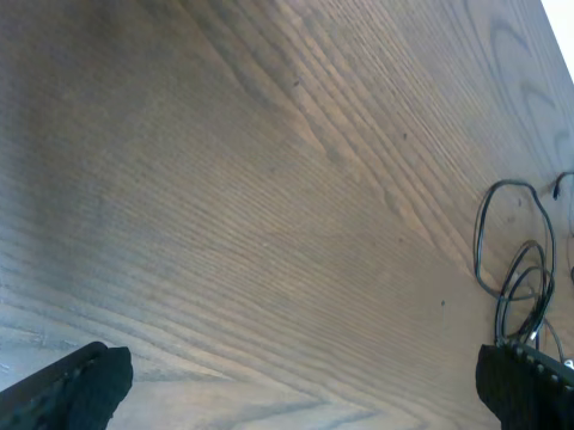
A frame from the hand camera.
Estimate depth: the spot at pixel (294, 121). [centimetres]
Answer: 28.2 cm
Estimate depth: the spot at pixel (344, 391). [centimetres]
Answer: 35.6 cm
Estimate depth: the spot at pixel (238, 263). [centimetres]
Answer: 27.2 cm
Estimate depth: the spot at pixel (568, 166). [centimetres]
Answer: 59.5 cm
